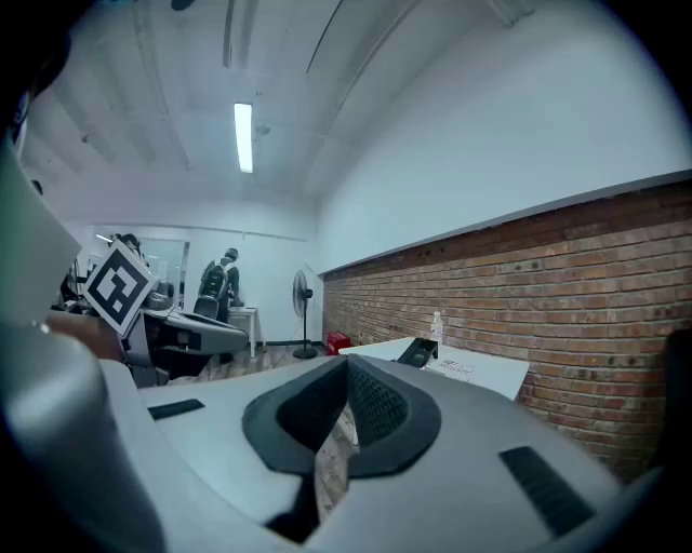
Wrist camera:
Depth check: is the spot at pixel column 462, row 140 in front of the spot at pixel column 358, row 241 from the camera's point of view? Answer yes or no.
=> yes
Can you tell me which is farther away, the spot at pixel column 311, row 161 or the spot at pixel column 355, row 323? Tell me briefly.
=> The spot at pixel column 311, row 161, it's more distant.
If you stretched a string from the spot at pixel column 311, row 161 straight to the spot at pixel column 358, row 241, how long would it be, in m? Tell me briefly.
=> I'd say 1.76 m.
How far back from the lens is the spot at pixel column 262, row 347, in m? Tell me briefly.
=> It's roughly 2.71 m from the lens.
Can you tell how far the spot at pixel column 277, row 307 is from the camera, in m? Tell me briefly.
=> The spot at pixel column 277, row 307 sits about 2.93 m away.
